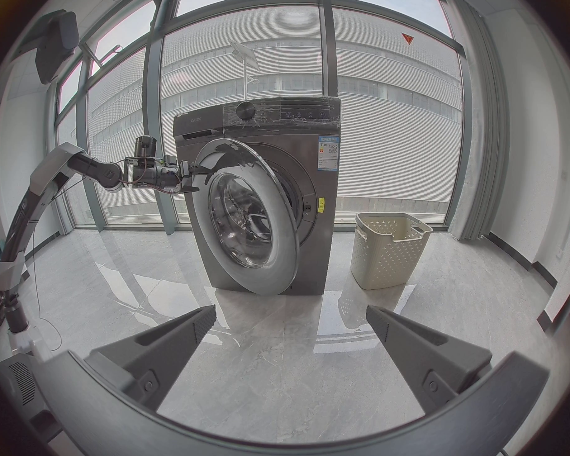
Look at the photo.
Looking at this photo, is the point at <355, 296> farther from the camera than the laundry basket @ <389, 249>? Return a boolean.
True
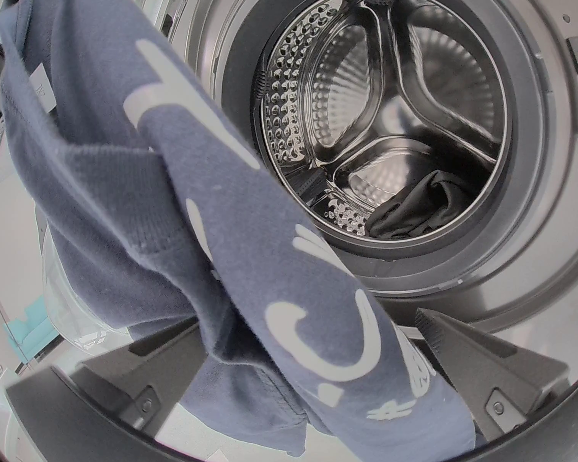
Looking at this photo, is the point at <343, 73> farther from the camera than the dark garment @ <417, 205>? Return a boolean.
True
